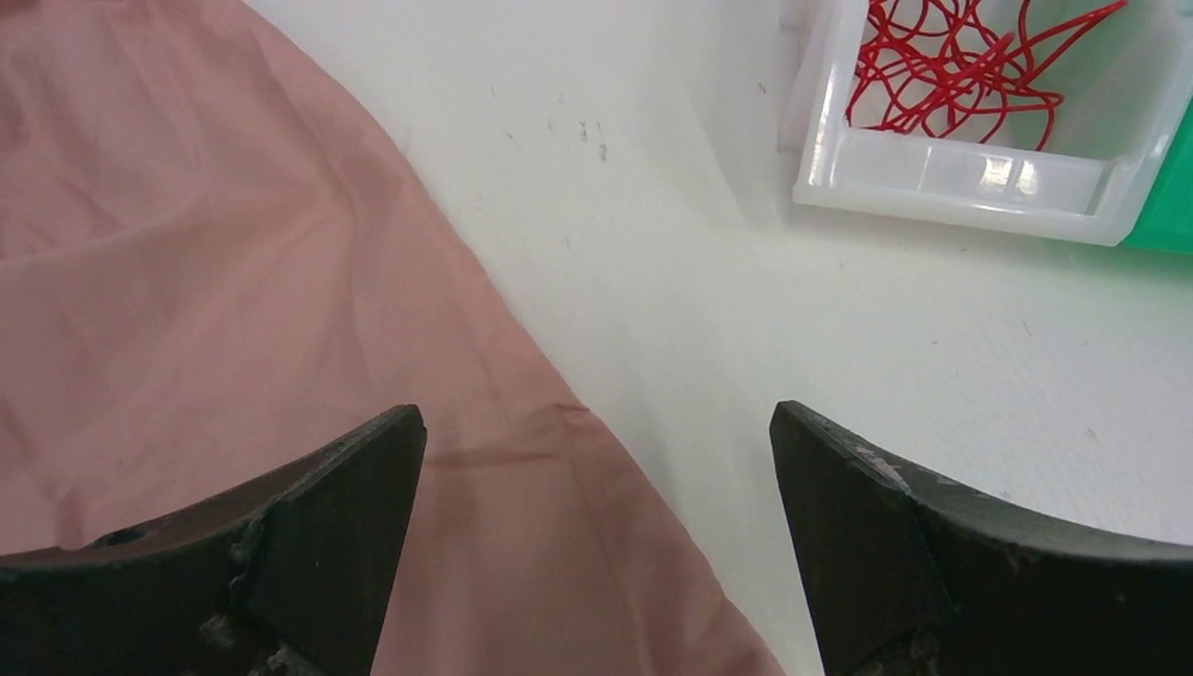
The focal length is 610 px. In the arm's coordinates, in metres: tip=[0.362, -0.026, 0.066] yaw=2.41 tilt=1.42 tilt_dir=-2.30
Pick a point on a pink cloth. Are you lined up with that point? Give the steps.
Pink cloth: at (251, 299)
Spot straight below the gripper: (601, 472)
Offset right in the picture ≈ -0.122 m
Offset up in the picture ≈ 0.061 m
Picture right, in the arm's axes = (cos(yaw), sin(yaw)) = (cos(2.41), sin(2.41)) = (-0.744, 0.668)
Picture up, in the arm's axes = (-sin(yaw), cos(yaw)) = (-0.668, -0.744)
Move = offset right × picture right + offset up × picture up = -0.122 × (-0.744, 0.668) + 0.061 × (-0.668, -0.744) = (0.050, -0.127) m
Target = tip + move = (0.362, -0.026) + (0.050, -0.127) = (0.412, -0.153) m
Distance to move = √(0.050² + (-0.127)²) = 0.136 m
Lined up (within 0.02 m)? 0.136 ≥ 0.02, so no
